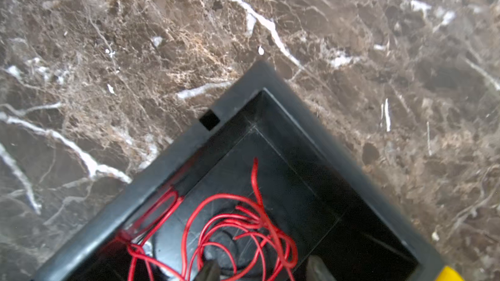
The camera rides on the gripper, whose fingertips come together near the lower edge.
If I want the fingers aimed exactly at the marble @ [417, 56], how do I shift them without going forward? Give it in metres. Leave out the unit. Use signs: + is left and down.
(-0.137, -0.077)
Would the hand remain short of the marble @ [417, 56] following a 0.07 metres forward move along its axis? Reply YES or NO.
YES
